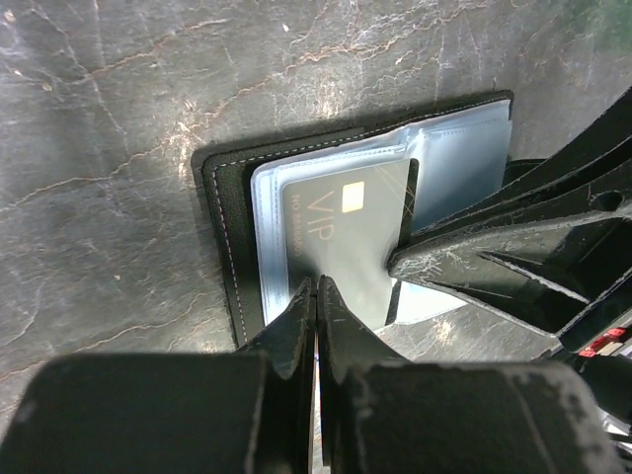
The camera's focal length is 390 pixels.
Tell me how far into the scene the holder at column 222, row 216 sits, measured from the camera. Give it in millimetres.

125 mm

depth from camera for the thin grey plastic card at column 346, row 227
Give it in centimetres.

14.9 cm

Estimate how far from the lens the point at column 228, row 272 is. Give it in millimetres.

134 mm

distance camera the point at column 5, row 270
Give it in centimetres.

10.0 cm

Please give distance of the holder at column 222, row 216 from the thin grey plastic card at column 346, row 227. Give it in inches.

1.9 in

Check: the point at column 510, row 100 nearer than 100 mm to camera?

No

